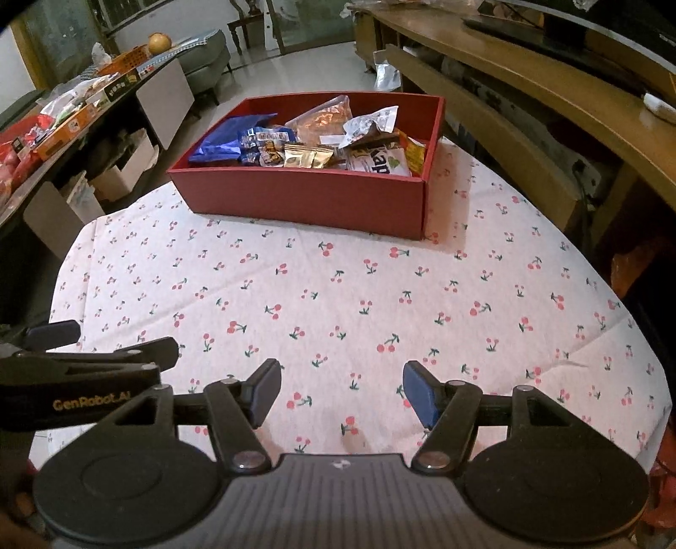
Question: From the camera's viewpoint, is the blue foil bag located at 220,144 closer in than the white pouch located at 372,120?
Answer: no

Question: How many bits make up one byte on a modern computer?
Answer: One byte is made up of eight bits.

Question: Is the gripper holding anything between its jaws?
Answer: No, there is nothing between its jaws.

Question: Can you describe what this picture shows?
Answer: A black two-jawed gripper faces a cloth-covered table holding a red box of assorted wrapped packets, with cluttered furniture around it.

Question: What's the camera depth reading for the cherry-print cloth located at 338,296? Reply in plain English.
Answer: Its depth is about 26.1 centimeters.

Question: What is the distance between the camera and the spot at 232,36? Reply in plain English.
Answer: About 226.1 centimeters from the camera.

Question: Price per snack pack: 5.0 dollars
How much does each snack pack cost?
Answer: Each snack pack costs 5.0 dollars.

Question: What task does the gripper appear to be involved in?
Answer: It seems to be getting ready to pick up packets from an open container.

